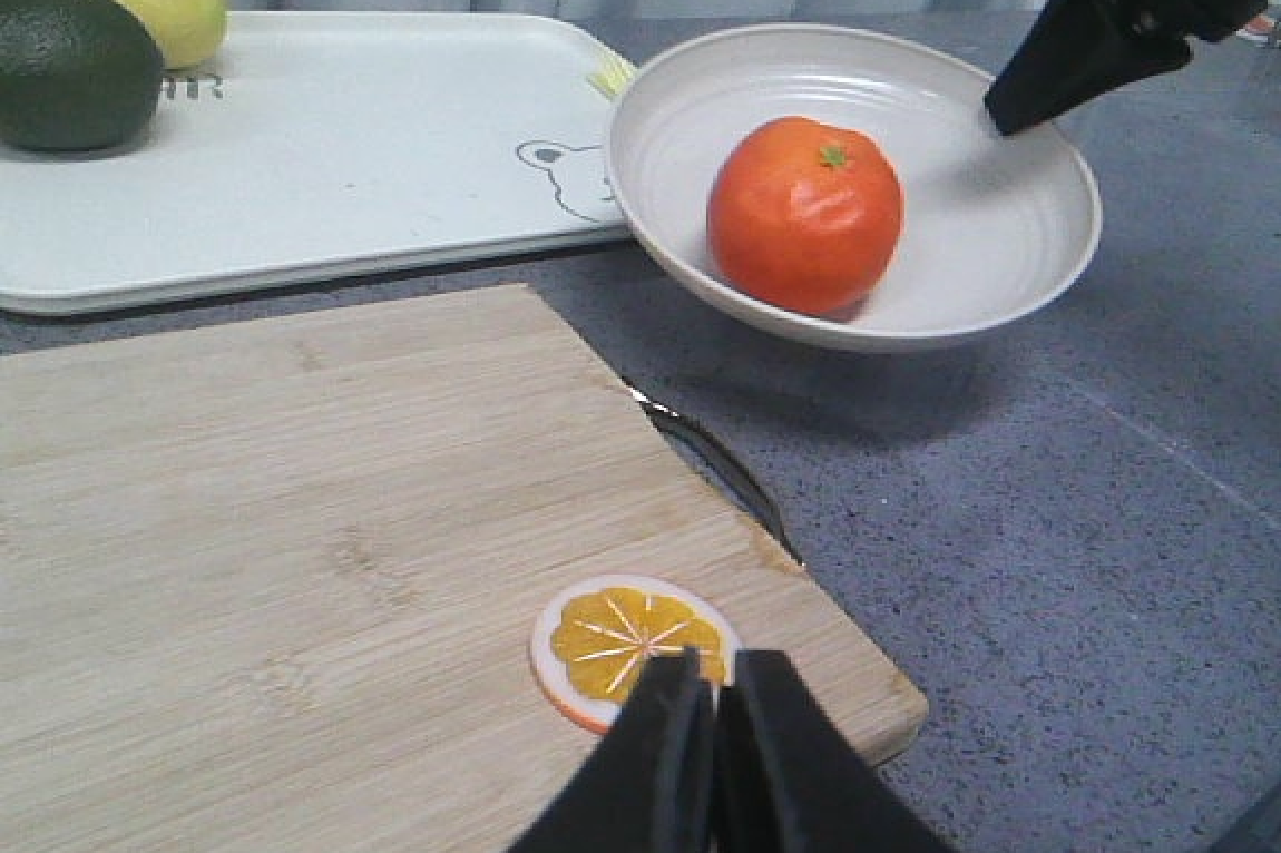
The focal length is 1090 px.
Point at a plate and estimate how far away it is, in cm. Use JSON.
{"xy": [1003, 210], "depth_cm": 47.4}
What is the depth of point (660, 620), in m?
0.310
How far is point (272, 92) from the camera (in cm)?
55.5
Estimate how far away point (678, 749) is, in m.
0.100
